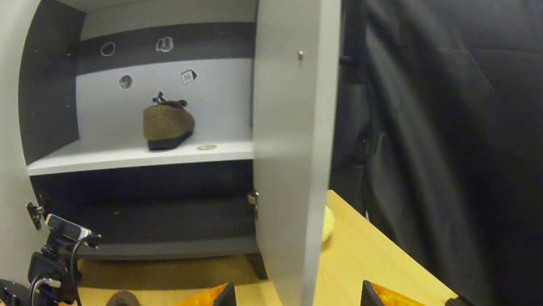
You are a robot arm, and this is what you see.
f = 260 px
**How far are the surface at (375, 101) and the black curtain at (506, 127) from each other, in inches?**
24.7 in

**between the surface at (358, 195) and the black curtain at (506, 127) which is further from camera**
the surface at (358, 195)

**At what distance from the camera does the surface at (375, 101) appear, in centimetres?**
109.2 cm

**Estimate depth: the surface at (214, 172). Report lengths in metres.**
0.705 m

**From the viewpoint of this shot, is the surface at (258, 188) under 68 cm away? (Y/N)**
Y

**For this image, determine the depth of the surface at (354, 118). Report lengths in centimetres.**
113.6 cm

